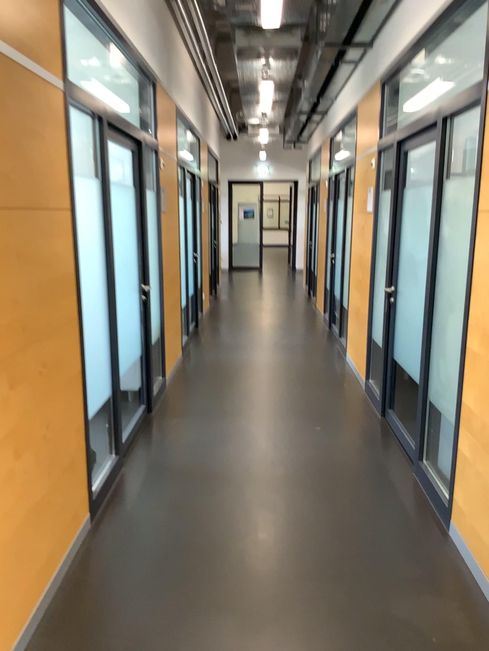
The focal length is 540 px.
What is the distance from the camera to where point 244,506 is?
2.92m

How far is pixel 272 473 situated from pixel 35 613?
5.13 ft

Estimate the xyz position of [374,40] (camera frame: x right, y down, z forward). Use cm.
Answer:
(108, -230, 447)

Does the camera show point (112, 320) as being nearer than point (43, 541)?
No

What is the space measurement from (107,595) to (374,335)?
3086 millimetres

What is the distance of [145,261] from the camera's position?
13.7ft

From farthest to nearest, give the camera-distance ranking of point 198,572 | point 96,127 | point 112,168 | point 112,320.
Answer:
1. point 112,320
2. point 112,168
3. point 96,127
4. point 198,572

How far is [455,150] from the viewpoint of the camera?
9.32ft

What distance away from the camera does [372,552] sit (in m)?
2.52

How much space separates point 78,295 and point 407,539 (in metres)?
1.97

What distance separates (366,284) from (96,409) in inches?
100

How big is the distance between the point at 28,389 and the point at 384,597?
1.66 meters

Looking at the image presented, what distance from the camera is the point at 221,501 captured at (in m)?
2.97

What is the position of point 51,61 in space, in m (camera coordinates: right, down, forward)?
(-0.78, -1.04, 2.19)

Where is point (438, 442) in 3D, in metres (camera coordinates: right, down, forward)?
(1.07, 0.69, 2.98)

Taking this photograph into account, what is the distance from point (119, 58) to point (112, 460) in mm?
2496

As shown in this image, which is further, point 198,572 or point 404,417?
point 404,417

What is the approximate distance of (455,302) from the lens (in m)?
2.82

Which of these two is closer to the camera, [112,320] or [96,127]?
[96,127]

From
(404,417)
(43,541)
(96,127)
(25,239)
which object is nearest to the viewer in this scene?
(25,239)

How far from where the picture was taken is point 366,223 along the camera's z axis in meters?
4.74

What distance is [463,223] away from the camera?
2.72 metres

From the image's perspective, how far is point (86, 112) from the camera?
2.67 m
